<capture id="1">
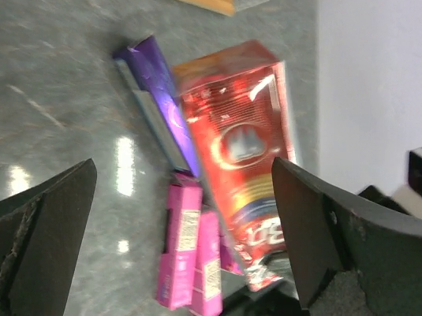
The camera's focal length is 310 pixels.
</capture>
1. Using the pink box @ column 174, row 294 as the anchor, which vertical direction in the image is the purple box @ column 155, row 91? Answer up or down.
up
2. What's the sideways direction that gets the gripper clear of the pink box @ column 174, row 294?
right
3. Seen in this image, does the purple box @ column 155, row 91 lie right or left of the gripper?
left
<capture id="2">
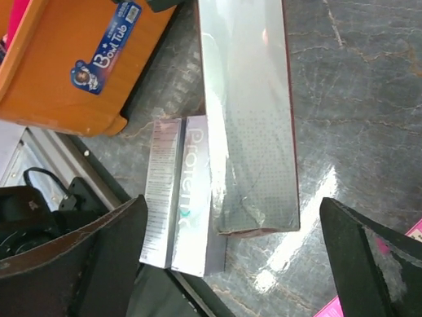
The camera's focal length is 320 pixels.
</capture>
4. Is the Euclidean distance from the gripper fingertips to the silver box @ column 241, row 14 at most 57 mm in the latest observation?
no
